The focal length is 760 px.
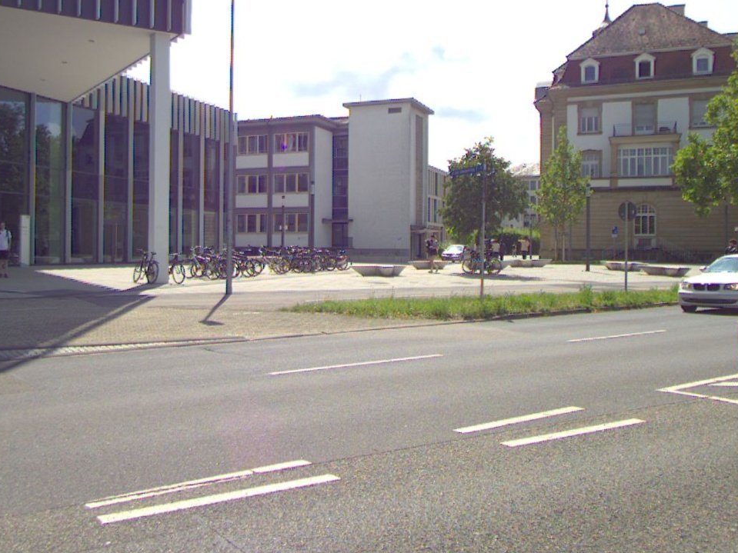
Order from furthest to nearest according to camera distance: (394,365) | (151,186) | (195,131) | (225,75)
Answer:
(195,131) > (151,186) > (225,75) > (394,365)

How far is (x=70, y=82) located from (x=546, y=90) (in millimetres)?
48648

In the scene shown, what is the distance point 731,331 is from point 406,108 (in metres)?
59.5

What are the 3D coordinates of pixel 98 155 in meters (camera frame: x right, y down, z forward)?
(-14.25, -6.09, 38.24)

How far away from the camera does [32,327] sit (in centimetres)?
1207

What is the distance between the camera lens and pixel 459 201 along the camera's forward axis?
35.1 meters

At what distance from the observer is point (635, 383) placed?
7.96m

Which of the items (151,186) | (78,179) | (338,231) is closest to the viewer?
(151,186)

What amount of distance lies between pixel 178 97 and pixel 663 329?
123 feet

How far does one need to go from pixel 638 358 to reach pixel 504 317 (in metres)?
6.14

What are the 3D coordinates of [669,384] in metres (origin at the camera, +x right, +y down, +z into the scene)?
(2.93, 1.01, 7.96)

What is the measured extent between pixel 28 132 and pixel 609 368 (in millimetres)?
31680

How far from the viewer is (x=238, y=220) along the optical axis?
64336 millimetres

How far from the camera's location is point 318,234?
63.3 meters

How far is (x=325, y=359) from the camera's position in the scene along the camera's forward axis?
31.3 feet

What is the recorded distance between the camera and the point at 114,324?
12754mm

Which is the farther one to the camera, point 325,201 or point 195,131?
point 325,201

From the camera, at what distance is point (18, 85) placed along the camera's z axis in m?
32.9

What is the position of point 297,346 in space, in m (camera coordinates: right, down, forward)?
(-1.02, 0.93, 10.60)

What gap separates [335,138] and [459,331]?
5593cm

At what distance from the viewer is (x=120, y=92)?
39.8m

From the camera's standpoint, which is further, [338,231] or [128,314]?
[338,231]

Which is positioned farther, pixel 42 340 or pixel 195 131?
pixel 195 131
